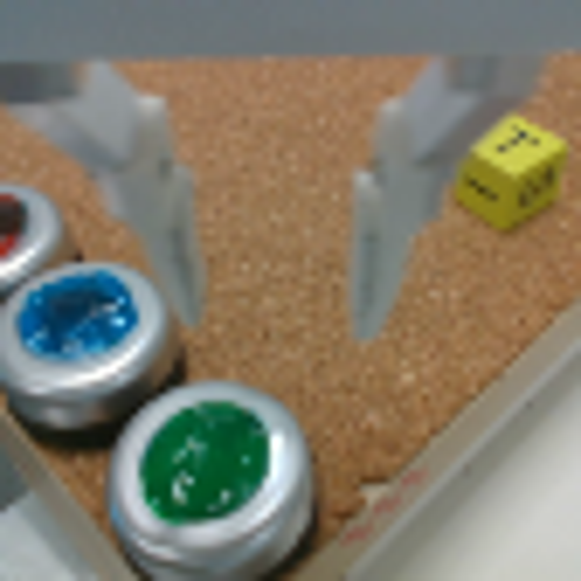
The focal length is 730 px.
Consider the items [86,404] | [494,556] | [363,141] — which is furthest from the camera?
[363,141]

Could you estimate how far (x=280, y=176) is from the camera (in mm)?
374

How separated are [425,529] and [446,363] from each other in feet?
0.36

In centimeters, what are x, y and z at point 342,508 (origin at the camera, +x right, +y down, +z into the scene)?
(1.6, 7.6, 25.5)

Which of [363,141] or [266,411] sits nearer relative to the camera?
[266,411]

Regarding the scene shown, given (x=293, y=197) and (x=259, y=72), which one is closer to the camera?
(x=293, y=197)

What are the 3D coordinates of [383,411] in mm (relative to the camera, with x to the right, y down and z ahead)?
(33, 46, 280)

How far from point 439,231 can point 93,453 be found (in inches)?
7.12

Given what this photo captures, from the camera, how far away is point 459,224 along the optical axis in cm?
34.3

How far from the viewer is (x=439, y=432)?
0.28m

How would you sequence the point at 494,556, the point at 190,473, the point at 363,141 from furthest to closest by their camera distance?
1. the point at 363,141
2. the point at 494,556
3. the point at 190,473

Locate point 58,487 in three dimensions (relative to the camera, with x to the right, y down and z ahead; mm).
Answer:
(-89, 73, 274)

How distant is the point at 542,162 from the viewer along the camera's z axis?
0.32 m

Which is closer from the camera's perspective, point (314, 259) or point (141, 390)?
point (141, 390)

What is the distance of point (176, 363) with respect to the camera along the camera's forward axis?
29.1cm

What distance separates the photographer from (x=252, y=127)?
15.81 inches

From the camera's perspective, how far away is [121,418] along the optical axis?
265 mm

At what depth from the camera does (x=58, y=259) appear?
306mm

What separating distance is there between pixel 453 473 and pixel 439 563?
0.154 feet

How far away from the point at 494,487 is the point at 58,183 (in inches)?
10.76

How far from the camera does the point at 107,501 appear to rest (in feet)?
0.85

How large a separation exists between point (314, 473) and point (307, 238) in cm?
12.1

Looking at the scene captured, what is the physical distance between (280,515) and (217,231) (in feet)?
0.54
